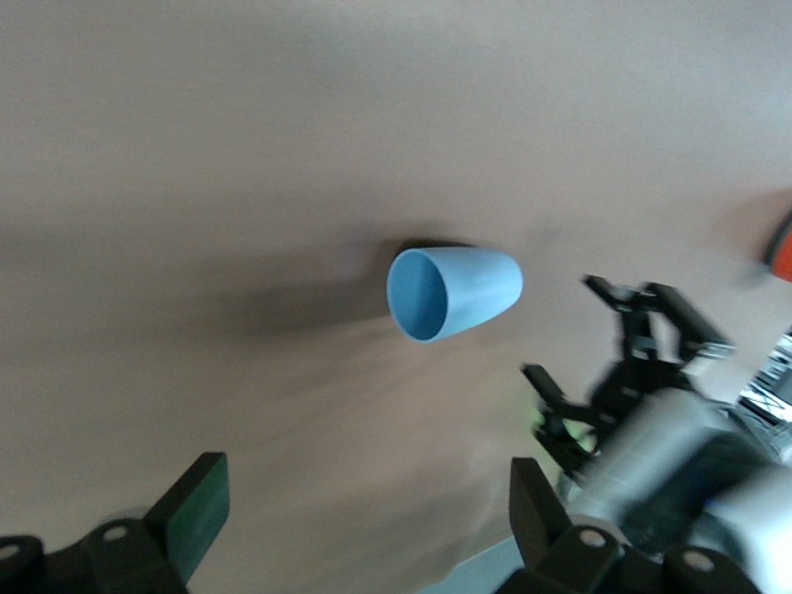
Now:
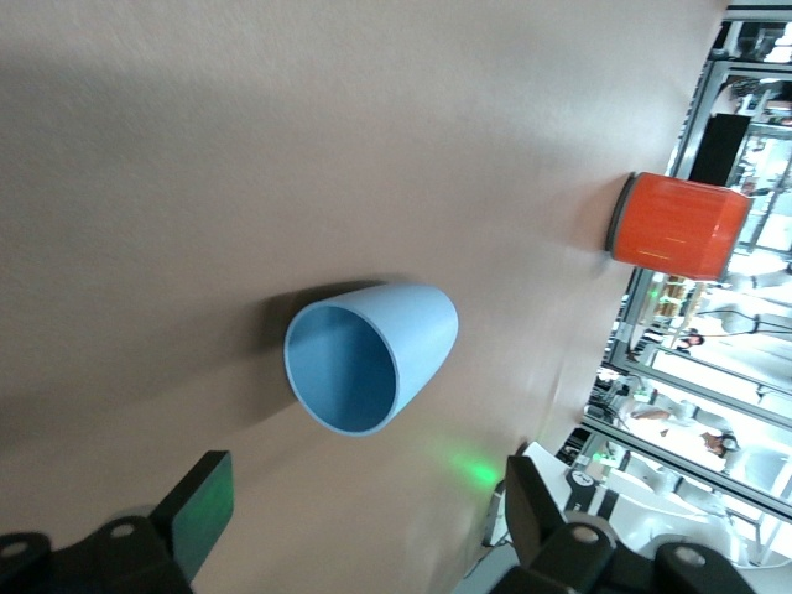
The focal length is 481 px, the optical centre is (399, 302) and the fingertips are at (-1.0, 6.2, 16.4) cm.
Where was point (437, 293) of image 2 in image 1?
[508, 263]
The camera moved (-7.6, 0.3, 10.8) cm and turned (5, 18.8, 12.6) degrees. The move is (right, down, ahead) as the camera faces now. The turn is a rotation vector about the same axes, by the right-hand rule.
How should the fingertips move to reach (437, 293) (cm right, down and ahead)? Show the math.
Same point in image 1: (508, 263)
Lens distortion: small
Corrected for the turn = (508, 263) rotated by (-5, -18.8, -12.6) degrees = (343, 300)
Shift in x = 343 − 437 = -94 px
Pixels from centre = 343 − 399 = -56 px
Depth = (focal length × move right − pixels from centre × move ahead) ÷ shift = (481 × (-7.6) − (-56) × 10.8) ÷ (-94) = (-3655.6 − (-604.8)) ÷ (-94) = -3050.8 ÷ (-94) = 32.5 cm
Right of the camera = (x − centre x) × depth ÷ focal length = (437 − 399) × 32.5 ÷ 481 = 2.6 cm
Down from the camera = (y − centre y) × depth ÷ focal length = (293 − 302) × 32.5 ÷ 481 = -0.6 cm
Offset = (right, down, depth) − fingertips = (2.6, -0.6, 32.5) − (-1.0, 6.2, 16.4) = (3.6, -6.8, 16.1) cm
Between the fingers? no
